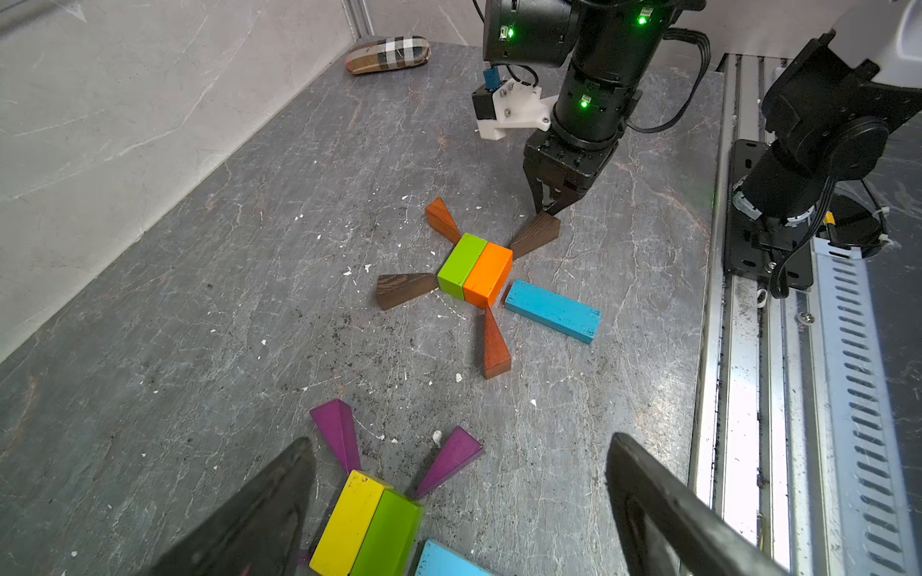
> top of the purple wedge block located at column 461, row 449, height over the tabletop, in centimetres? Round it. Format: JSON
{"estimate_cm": 3}
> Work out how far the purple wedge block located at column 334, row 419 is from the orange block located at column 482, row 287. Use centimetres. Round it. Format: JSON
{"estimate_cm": 17}
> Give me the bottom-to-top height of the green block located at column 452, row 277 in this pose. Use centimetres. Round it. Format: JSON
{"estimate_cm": 3}
